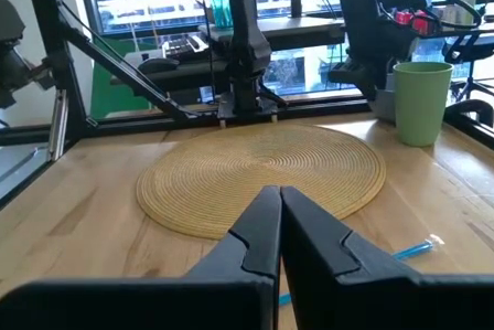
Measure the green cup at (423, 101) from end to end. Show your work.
Real span ≈ 13.6 cm
Endpoints: (423, 62), (423, 146)
Apparent span = 146 - 62 = 84 px
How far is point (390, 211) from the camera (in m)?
0.411
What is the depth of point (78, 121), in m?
0.736
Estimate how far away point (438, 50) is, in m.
2.881
